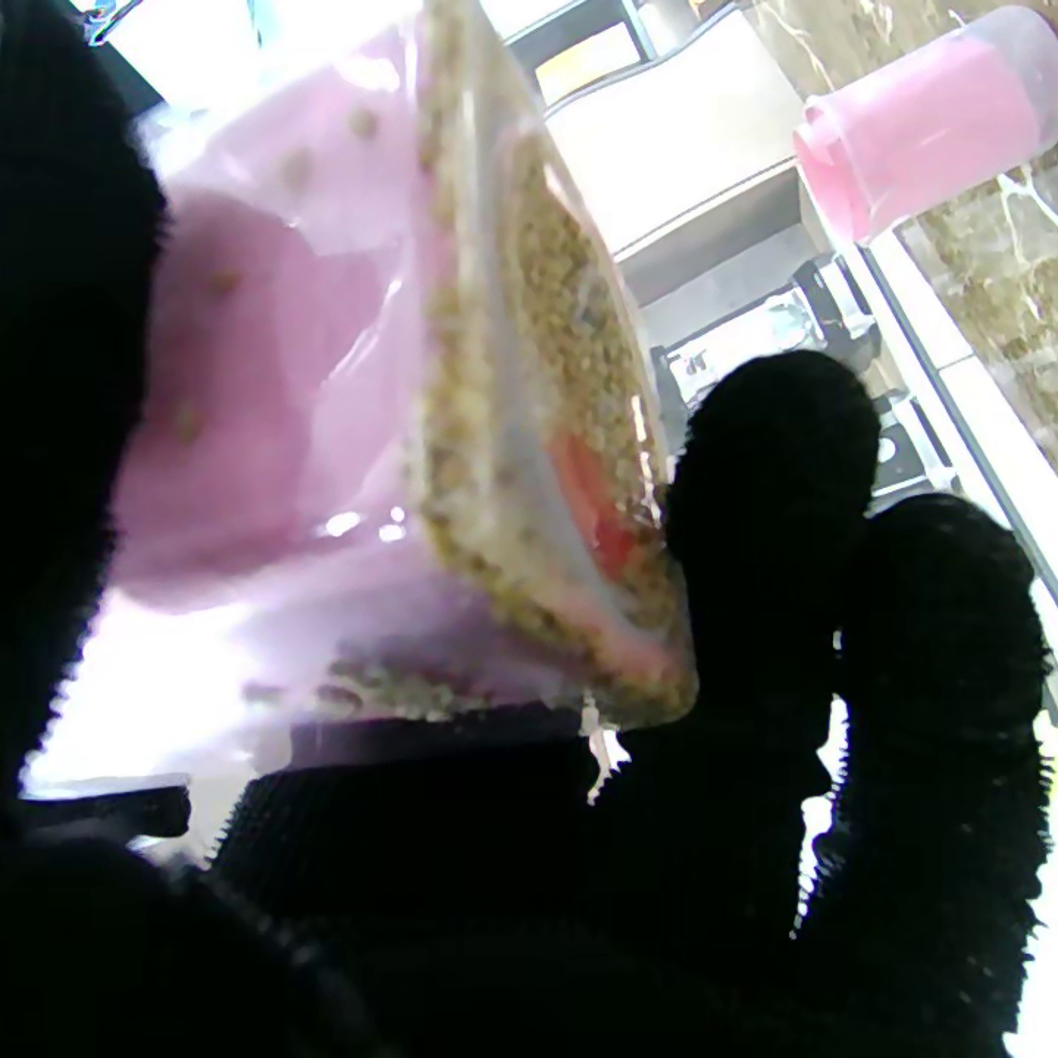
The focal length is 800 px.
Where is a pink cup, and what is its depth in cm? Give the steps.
Location: (957, 112)
Edge pixels: (906, 57), (970, 187)
Span in pixels = √((970 - 906)² + (187 - 57)²) = 145 px
True span ≈ 5.7 cm
Depth = focal length · true span / span in pixels = 800 · 5.7 / 145 = 31.4 cm
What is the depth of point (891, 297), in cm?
69.6
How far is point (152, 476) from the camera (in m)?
0.078
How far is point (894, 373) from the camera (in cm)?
66.9
